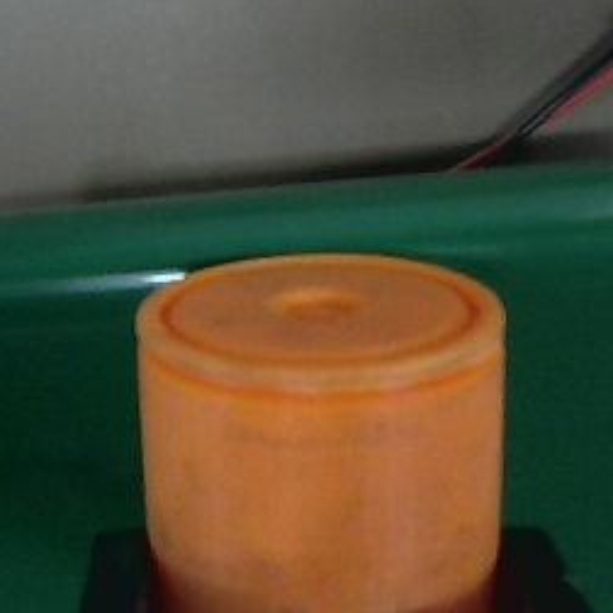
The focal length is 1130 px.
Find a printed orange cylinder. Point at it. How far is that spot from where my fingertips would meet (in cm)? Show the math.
Where the fingertips would meet: pixel (318, 593), depth ≈ 16.0 cm
Printed orange cylinder: pixel (324, 390), depth ≈ 12.5 cm
Ahead = object depth - fingertip depth = 12.5 - 16.0 = -3.5 cm
Right of the fingertips ≈ -0.2 cm
Down from the fingertips ≈ -3.5 cm
Distance = √(ahead² + right² + down²) = √((-3.5)² + (-0.2)² + (-3.5)²) = 5.0 cm
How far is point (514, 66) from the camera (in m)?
0.23
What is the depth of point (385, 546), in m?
0.13
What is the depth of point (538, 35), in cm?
22.8
